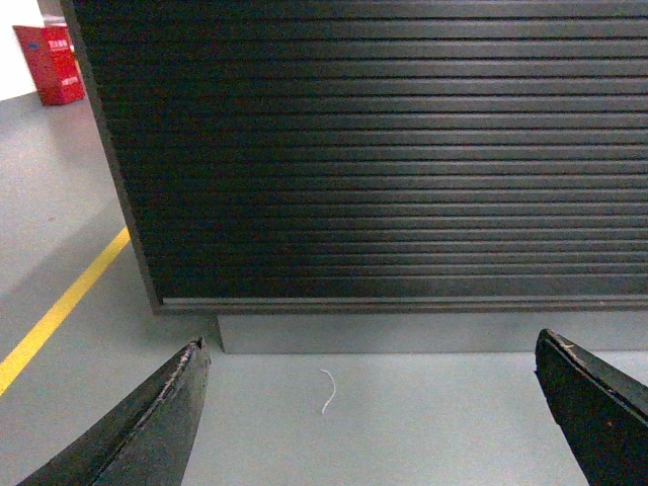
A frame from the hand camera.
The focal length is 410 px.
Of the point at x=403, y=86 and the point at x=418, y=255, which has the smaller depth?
point at x=403, y=86
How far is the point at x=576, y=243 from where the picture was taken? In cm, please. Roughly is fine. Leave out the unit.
67
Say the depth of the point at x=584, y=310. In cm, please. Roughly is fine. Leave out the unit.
74
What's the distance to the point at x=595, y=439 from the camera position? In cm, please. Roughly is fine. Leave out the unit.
8
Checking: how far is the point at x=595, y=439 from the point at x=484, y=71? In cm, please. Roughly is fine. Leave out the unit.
56
